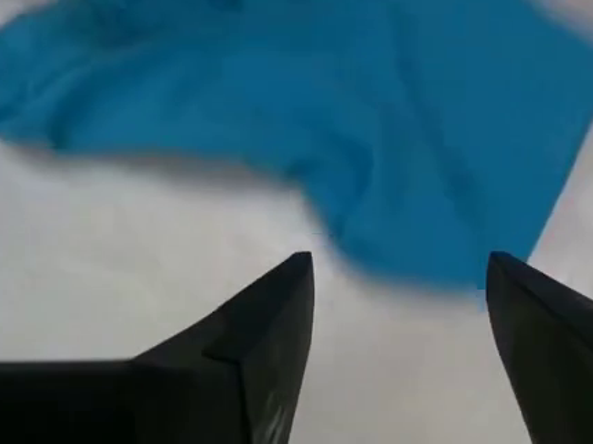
What is the remaining forward travel for the fingers to reach the blue cloth @ (360, 69)? No need to be exact.
159 mm
State the lateral offset of the blue cloth @ (360, 69) with respect to the gripper tips. No need to be exact.
9 mm left
How far up or down in the gripper frame must the TCP shift to be aligned with the blue cloth @ (360, 69)? No need to be exact.
35 mm up
